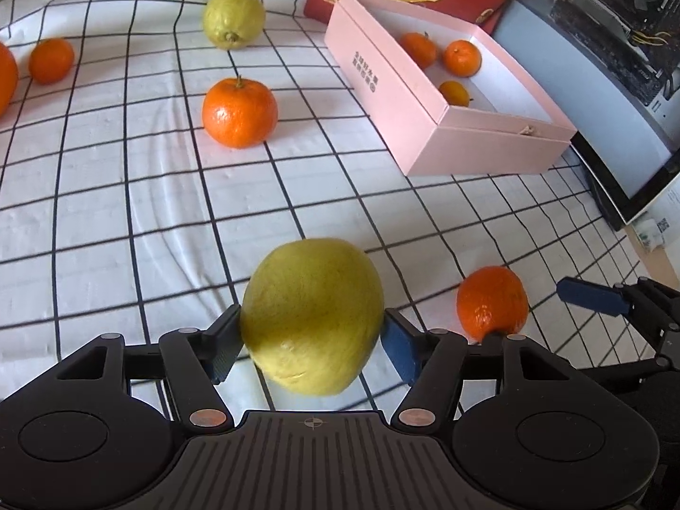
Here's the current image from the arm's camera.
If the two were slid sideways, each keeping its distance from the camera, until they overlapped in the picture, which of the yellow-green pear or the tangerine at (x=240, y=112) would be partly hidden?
the tangerine
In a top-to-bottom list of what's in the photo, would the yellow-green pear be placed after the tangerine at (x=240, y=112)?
yes
